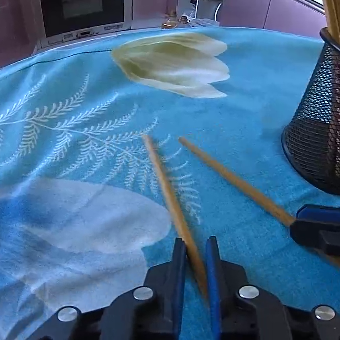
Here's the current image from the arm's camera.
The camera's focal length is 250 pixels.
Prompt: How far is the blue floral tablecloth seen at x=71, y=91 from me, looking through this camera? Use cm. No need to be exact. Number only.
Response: 21

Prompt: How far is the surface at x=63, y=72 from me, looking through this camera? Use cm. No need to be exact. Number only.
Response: 21

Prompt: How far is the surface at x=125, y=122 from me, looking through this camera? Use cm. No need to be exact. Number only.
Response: 19

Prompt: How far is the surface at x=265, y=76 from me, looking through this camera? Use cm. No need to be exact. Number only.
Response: 24

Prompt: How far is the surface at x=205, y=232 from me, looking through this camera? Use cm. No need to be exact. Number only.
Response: 13

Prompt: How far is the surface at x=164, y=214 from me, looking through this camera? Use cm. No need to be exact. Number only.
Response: 14

